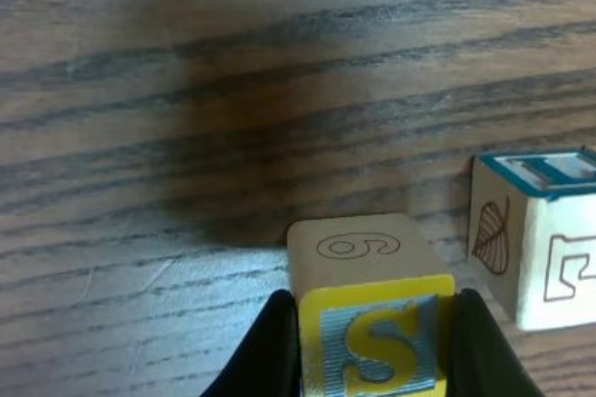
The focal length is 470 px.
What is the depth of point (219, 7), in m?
0.095
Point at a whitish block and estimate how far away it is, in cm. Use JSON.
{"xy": [563, 207], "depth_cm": 9.0}
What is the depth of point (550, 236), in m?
0.091
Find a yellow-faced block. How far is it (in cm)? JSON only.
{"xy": [370, 279], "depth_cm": 8.6}
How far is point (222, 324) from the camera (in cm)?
11.6
